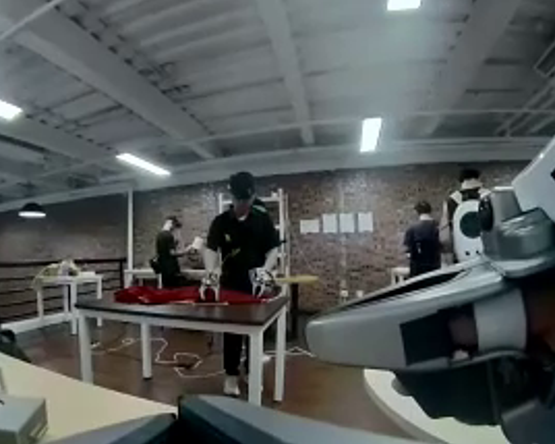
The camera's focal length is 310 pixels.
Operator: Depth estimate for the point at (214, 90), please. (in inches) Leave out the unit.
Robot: 141.0
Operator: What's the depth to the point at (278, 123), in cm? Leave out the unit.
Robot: 465.7
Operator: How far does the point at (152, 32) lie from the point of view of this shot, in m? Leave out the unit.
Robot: 2.390
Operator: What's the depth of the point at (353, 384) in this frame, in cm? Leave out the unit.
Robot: 242.3
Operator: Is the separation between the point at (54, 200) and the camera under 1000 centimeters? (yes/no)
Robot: Yes.
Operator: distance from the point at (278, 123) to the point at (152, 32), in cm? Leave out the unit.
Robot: 251.3
